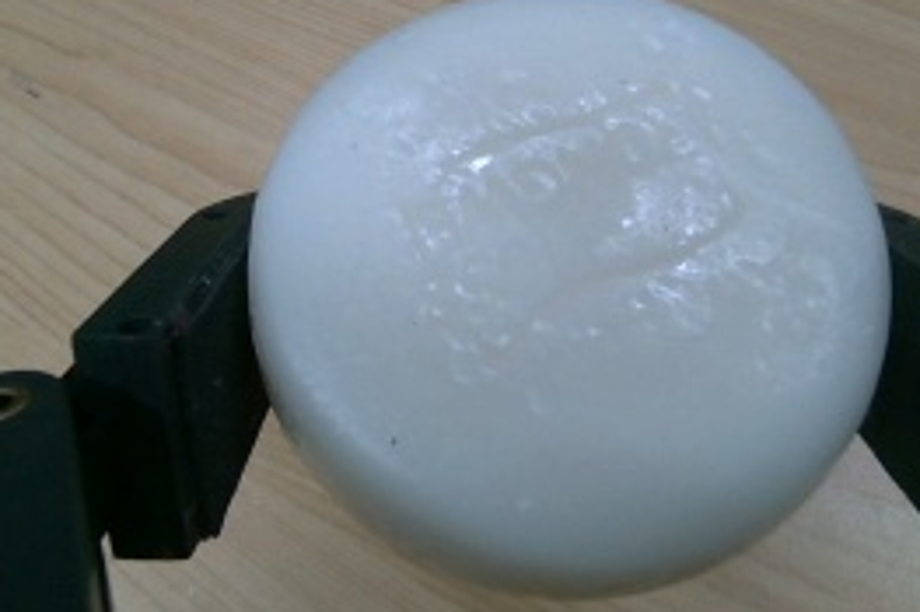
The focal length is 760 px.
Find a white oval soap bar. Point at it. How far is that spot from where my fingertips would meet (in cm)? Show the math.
Where the fingertips would meet: at (541, 257), depth ≈ 11.2 cm
White oval soap bar: at (571, 267), depth ≈ 7.3 cm
Ahead = object depth - fingertip depth = 7.3 - 11.2 = -3.9 cm
Right of the fingertips ≈ 0.0 cm
Down from the fingertips ≈ -0.1 cm
Total distance = √(ahead² + right² + down²) = √((-3.9)² + 0.0² + (-0.1)²) = 3.9 cm
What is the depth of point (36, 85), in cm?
26.5
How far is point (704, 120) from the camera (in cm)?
7.9
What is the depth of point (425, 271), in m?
0.074
